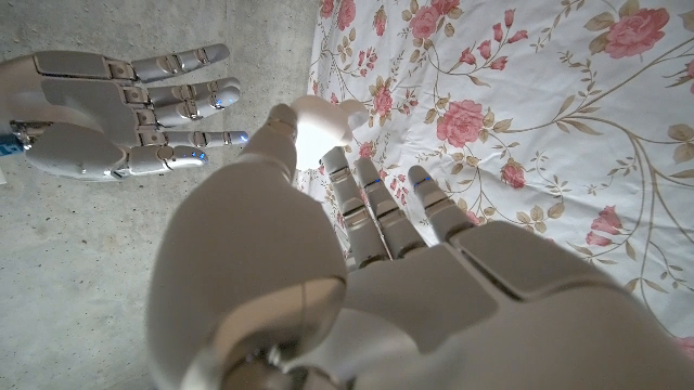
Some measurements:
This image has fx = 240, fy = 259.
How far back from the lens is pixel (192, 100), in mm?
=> 267
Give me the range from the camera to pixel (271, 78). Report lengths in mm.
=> 771
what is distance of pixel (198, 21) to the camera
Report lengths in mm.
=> 584
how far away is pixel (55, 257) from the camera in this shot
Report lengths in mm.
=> 615
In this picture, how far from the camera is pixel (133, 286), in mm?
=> 791
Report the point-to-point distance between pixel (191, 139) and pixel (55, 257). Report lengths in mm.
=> 677
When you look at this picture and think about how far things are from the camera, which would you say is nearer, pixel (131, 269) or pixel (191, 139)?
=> pixel (191, 139)
